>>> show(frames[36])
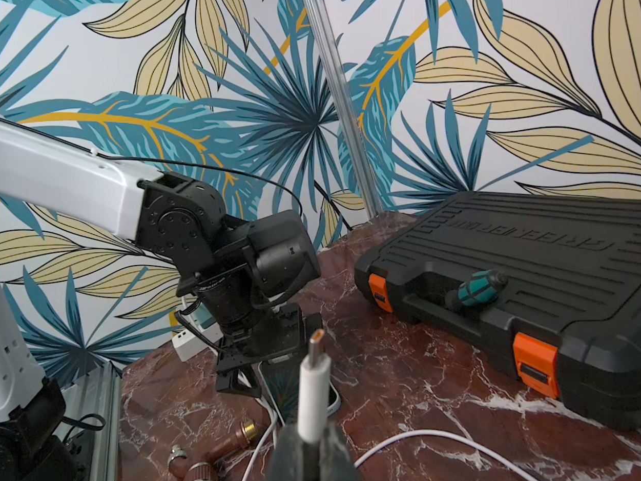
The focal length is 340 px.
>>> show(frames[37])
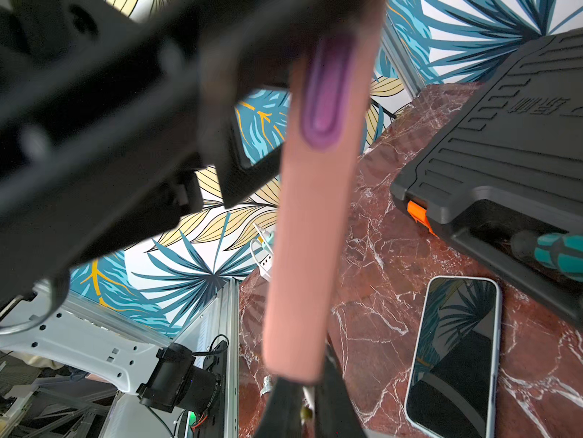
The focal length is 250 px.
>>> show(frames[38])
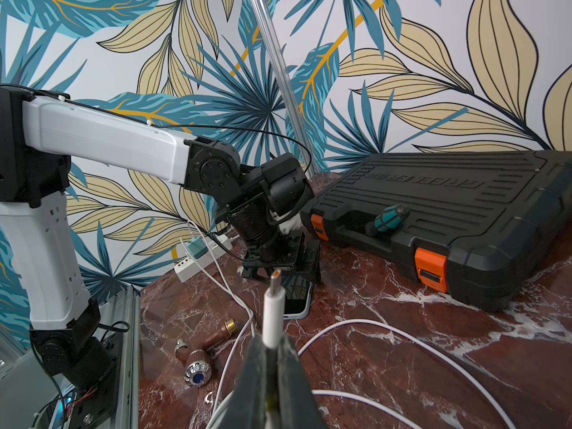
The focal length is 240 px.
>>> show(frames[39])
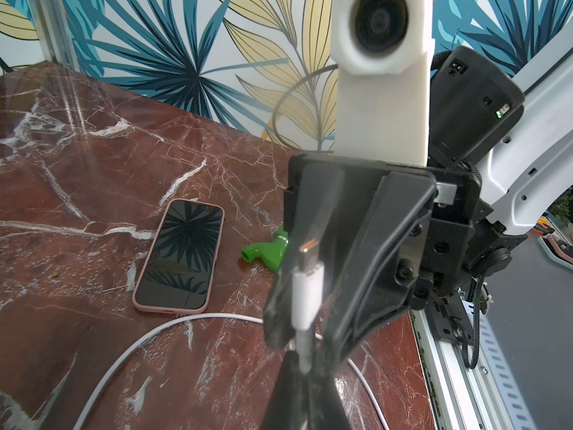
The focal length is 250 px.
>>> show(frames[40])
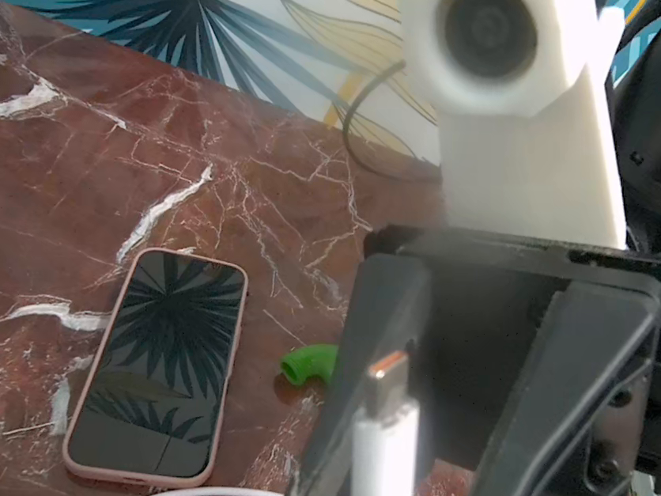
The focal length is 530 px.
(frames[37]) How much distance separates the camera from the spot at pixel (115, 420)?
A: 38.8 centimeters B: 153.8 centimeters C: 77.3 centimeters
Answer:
C
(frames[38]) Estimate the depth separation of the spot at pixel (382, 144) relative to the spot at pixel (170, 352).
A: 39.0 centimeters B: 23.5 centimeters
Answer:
B
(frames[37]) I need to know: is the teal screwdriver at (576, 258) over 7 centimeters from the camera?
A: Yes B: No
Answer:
A
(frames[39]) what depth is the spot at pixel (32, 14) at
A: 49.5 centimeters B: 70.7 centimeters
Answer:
A
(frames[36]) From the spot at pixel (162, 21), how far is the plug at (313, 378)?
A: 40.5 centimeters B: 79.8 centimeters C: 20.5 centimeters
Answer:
B
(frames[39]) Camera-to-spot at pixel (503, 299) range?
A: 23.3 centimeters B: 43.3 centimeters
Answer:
B
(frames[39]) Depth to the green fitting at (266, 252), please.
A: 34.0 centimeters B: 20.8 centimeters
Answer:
A
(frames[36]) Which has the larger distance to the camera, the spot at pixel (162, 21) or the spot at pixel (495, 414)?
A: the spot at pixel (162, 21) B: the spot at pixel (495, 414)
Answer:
A
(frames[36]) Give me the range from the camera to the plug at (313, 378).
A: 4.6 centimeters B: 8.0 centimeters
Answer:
B
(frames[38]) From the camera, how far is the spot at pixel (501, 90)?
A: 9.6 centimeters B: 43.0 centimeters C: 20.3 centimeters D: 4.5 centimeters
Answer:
B
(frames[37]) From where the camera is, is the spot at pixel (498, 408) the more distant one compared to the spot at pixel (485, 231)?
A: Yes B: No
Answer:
B
